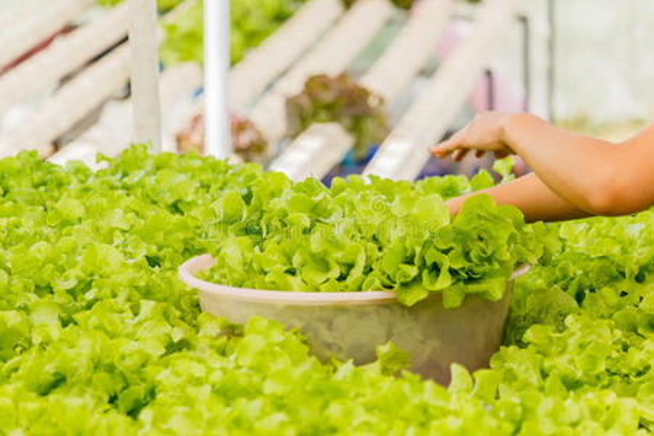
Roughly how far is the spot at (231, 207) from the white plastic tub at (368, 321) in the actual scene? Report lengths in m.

Somewhere around 0.3 metres.

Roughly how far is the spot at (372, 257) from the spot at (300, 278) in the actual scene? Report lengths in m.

Somewhere around 0.1 metres.

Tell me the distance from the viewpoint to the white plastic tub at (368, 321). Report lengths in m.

The camera is 1.7 metres from the white plastic tub at (368, 321).

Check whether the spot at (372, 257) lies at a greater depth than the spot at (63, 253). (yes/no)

No

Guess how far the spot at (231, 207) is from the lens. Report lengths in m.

The camera is 1.9 metres from the spot at (231, 207).

